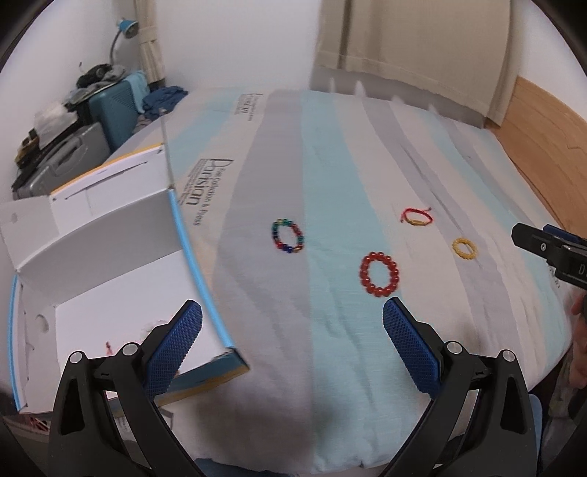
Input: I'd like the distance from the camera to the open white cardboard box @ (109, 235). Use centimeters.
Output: 24.9
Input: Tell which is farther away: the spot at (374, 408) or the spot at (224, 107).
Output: spot at (224, 107)
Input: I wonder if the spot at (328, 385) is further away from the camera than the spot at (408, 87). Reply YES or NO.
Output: NO
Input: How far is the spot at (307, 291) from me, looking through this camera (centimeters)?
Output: 31.8
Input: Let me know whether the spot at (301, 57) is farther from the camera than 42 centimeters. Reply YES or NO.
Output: YES
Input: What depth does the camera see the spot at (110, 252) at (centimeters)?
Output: 26.7
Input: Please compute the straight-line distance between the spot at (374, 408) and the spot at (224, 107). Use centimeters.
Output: 107.0
